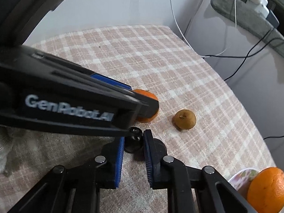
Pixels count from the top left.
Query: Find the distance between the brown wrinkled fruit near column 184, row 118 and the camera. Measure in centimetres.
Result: 15.2
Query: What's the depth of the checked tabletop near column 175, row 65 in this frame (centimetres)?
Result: 24.0
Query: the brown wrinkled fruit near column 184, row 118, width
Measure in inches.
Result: 1.1
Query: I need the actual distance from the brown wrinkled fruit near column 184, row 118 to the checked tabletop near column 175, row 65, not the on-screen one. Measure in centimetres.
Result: 12.4
